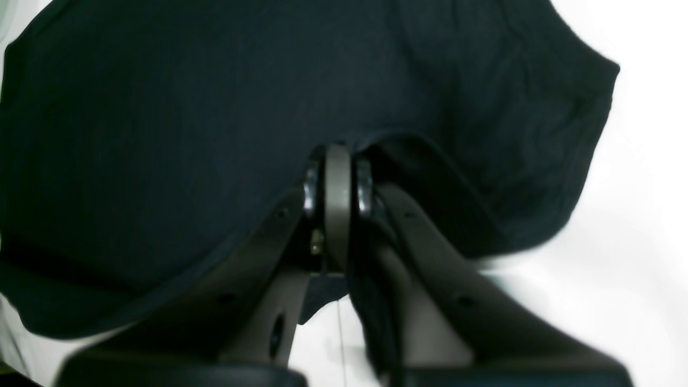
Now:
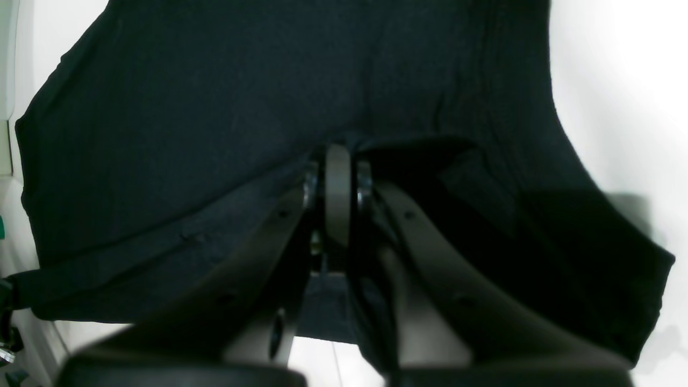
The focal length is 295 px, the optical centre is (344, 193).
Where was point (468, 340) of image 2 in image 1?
on the gripper
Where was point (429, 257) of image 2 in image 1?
on the gripper
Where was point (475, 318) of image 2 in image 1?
on the gripper
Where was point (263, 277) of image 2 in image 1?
on the gripper
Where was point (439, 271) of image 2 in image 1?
on the gripper
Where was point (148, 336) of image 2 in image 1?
on the gripper
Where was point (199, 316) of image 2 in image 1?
on the gripper
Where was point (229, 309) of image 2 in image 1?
on the gripper
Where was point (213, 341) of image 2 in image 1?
on the gripper
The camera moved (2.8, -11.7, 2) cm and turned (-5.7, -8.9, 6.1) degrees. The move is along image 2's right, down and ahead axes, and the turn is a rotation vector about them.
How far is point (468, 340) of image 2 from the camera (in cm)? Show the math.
In image 1: it moves with the camera, so can't triangulate
Depth ≈ 4.9 cm
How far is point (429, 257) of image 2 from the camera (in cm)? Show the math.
In image 1: it moves with the camera, so can't triangulate
Depth ≈ 6.8 cm
